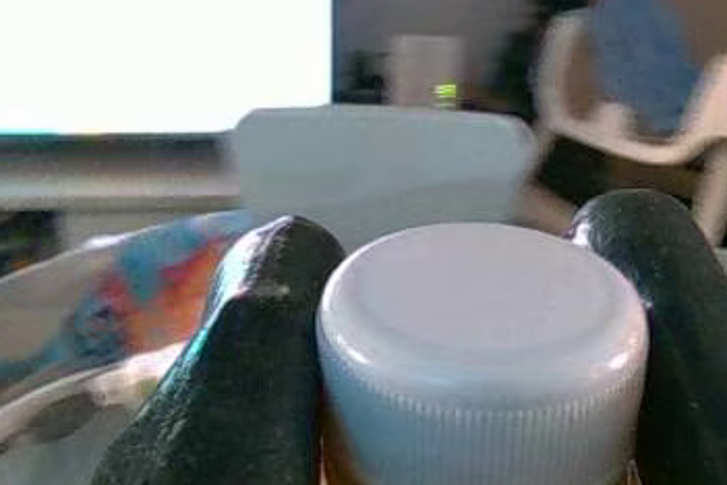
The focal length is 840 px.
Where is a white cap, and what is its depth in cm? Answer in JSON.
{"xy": [481, 347], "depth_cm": 6.5}
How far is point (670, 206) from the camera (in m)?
0.101
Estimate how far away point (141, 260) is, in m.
1.256
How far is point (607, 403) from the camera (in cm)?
6.5
